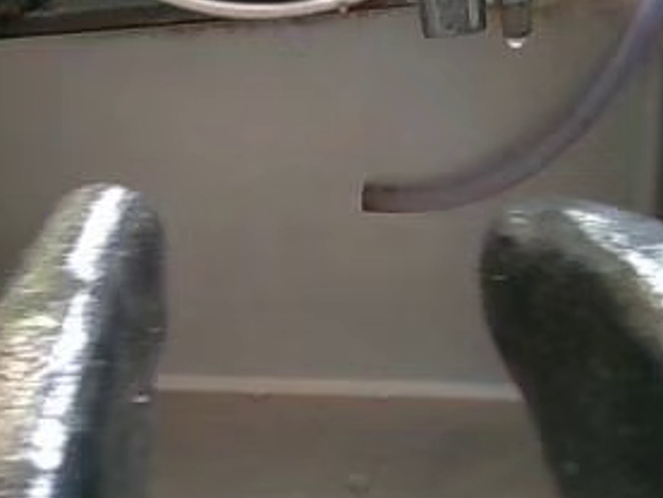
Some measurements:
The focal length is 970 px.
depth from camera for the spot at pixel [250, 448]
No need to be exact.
530 millimetres
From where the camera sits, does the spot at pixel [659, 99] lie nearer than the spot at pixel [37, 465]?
no
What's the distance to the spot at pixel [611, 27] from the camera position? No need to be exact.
438 millimetres
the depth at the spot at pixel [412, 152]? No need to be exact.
487 millimetres
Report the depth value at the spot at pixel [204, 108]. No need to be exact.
496 millimetres
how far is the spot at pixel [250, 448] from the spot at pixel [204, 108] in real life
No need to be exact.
188 millimetres
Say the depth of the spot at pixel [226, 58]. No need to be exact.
482 millimetres
